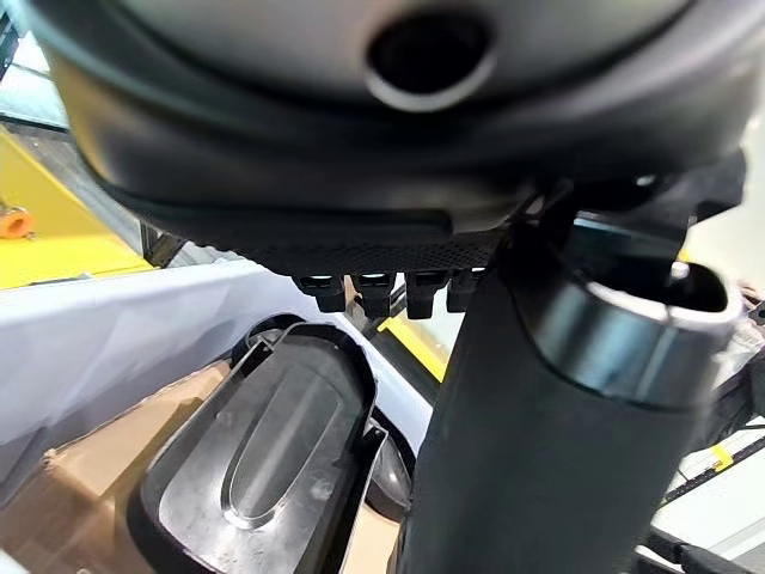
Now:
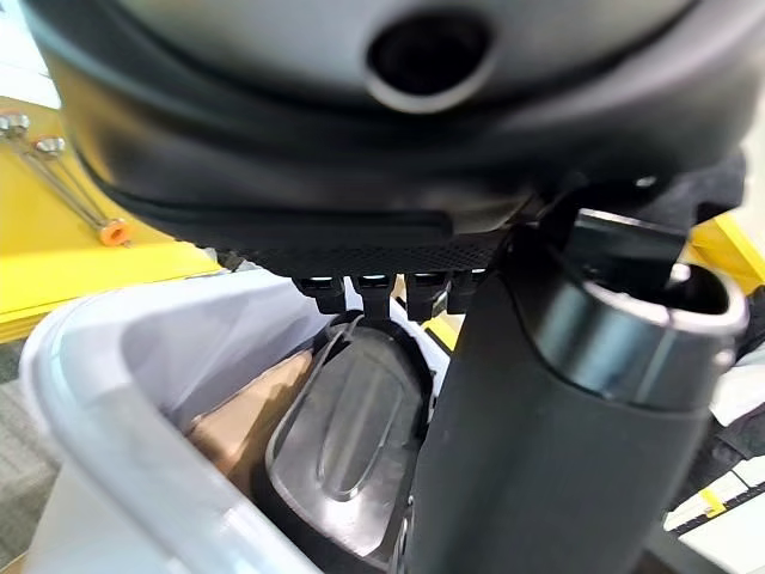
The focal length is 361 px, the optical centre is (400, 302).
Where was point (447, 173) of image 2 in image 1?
on the gripper
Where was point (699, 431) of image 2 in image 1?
on the gripper
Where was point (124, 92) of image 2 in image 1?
on the gripper
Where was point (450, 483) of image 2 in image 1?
on the gripper
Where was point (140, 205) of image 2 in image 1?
on the gripper
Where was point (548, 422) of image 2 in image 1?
on the gripper
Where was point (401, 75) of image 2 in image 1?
on the gripper
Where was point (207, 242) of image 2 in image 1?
on the gripper
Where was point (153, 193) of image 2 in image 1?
on the gripper
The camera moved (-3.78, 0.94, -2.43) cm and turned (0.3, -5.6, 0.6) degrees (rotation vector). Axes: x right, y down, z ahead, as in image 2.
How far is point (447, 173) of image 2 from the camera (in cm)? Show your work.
Same point in image 1: it moves with the camera, so can't triangulate
Depth by eye ~ 5.5 cm
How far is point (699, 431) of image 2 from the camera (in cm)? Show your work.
Same point in image 1: it moves with the camera, so can't triangulate
Depth by eye ~ 5.9 cm
